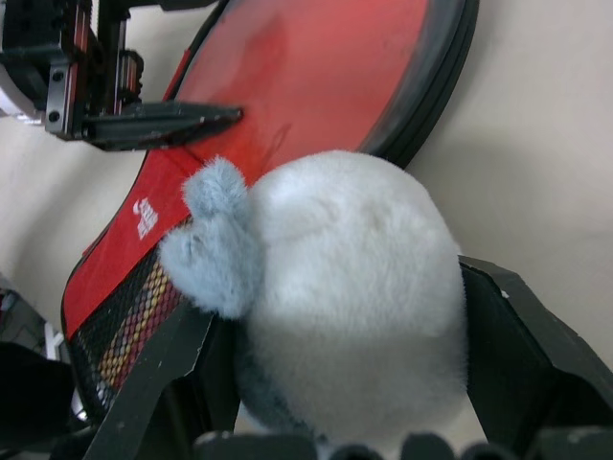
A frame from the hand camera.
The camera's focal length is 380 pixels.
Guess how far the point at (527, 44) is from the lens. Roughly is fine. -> 135 mm, roughly.
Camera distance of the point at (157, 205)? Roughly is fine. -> Maybe 184 mm.
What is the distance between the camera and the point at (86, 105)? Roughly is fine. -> I'd estimate 170 mm.
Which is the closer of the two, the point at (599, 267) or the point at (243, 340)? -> It's the point at (243, 340).
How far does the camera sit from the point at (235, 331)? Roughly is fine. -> The point at (235, 331) sits about 75 mm away.
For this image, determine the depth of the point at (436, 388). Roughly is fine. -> It's 79 mm away.
